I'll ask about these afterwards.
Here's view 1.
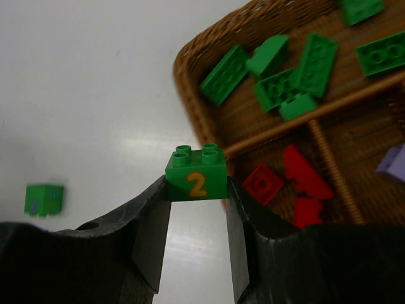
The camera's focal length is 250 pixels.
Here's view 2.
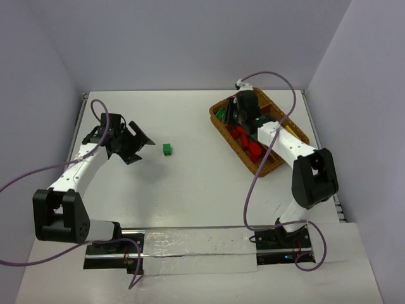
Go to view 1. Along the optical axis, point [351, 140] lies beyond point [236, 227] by 159 mm.
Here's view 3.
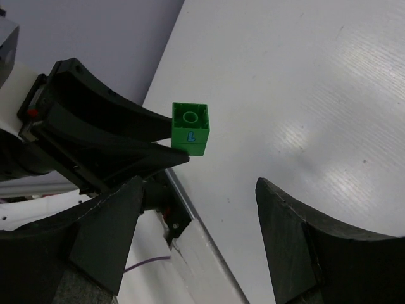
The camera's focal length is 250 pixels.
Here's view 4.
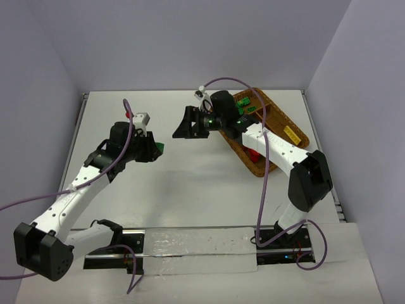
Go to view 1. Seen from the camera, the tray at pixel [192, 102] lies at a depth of 253 mm.
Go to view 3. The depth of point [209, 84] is 477 mm.
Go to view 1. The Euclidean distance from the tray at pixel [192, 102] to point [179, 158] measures 132 mm.
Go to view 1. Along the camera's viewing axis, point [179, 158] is 132 mm out.
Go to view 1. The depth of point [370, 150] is 259 mm.
